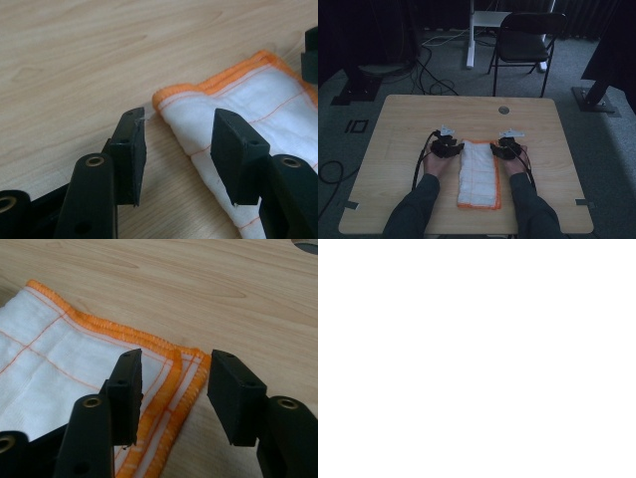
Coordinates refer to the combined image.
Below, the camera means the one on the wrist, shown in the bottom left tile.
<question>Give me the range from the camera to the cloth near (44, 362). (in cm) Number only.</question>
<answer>13.0</answer>
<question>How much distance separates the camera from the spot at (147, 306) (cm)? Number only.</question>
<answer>17.1</answer>
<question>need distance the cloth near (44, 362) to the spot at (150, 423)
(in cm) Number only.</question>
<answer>7.4</answer>
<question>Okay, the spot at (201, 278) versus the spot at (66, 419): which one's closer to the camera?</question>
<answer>spot at (66, 419)</answer>
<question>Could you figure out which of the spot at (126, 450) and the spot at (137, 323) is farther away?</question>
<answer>spot at (137, 323)</answer>
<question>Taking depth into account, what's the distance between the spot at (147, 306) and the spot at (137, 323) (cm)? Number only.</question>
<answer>1.9</answer>
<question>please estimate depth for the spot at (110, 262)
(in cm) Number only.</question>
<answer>20.4</answer>
